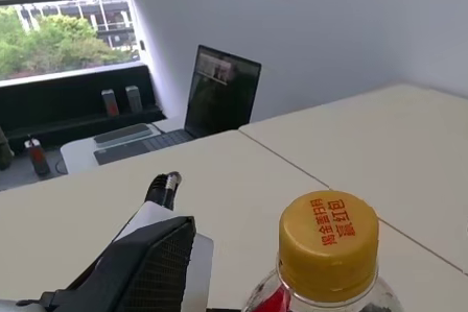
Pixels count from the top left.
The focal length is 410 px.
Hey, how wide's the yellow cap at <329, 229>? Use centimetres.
The yellow cap at <329, 229>: about 2.6 cm.
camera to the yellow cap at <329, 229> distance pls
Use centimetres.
About 11.0 cm.
